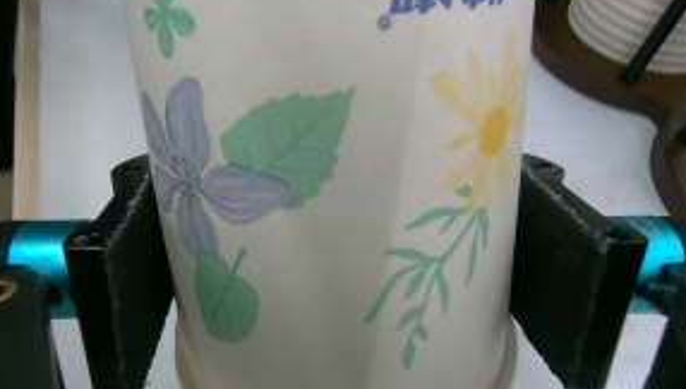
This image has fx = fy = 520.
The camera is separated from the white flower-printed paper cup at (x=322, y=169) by 6.6cm.
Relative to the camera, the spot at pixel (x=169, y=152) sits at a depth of 7.2cm.
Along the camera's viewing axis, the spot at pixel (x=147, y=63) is 6.9cm out.
